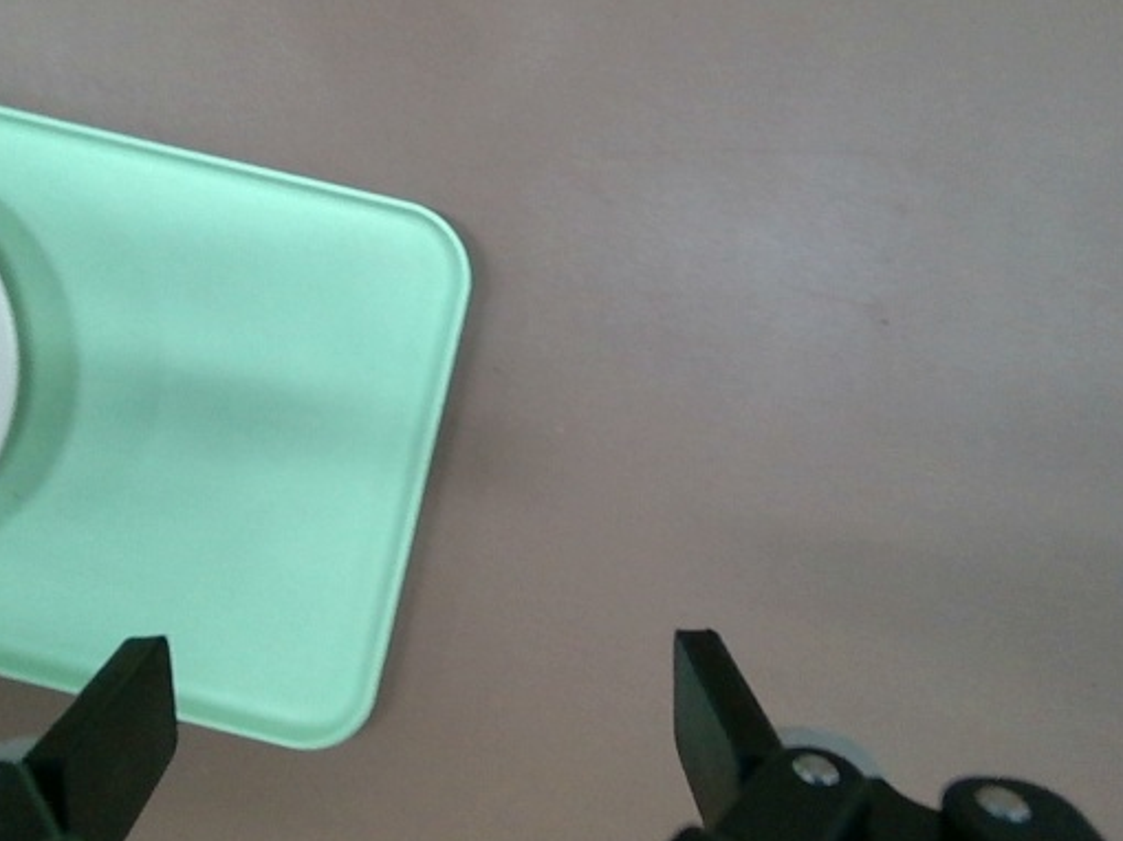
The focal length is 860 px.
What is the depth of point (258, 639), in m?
0.407
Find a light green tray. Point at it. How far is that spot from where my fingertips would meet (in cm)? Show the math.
Where the fingertips would meet: pixel (425, 648), depth ≈ 16.4 cm
Light green tray: pixel (243, 329), depth ≈ 39.5 cm
Forward = object depth - fingertip depth = 39.5 - 16.4 = 23.1 cm
Right of the fingertips ≈ -9.9 cm
Down from the fingertips ≈ -6.4 cm
Total distance = √(forward² + right² + down²) = √(23.1² + (-9.9)² + (-6.4)²) = 25.9 cm
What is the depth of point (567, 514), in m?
0.403
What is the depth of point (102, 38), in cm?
38.9
